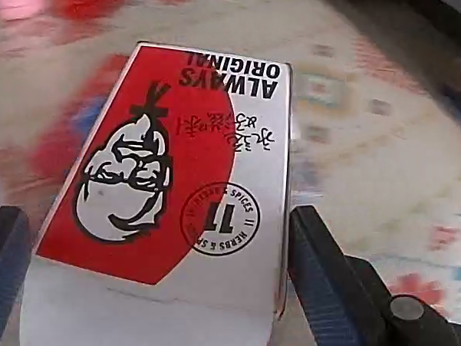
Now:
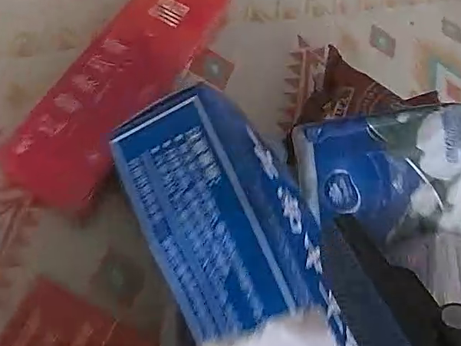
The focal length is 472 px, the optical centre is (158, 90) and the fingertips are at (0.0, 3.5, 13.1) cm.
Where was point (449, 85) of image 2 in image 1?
[314, 85]
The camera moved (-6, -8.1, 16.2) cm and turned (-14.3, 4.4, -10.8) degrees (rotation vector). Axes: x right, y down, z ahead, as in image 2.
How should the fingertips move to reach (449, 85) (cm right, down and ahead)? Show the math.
Match in image 1: (314, 85)
Lens distortion: too large to triangulate
Estimated depth ≈ 25.5 cm
Right of the camera ≈ 18.3 cm
Down from the camera ≈ -0.3 cm
Offset = (right, down, depth) − fingertips = (18.3, -0.3, 25.5) − (0.0, 3.5, 13.1) = (18.3, -3.8, 12.4) cm
Between the fingers? no
